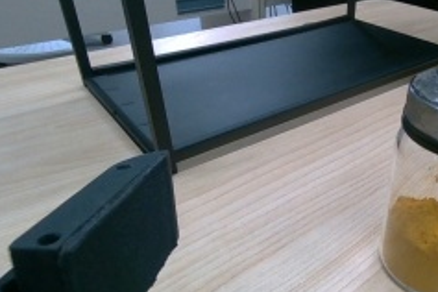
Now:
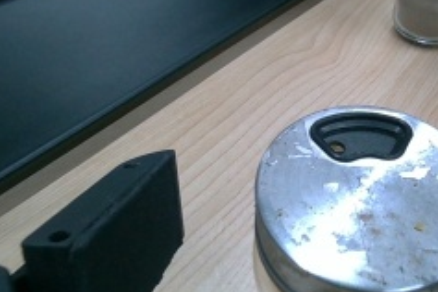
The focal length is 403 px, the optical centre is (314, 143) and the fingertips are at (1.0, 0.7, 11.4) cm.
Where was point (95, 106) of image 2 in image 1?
[267, 110]
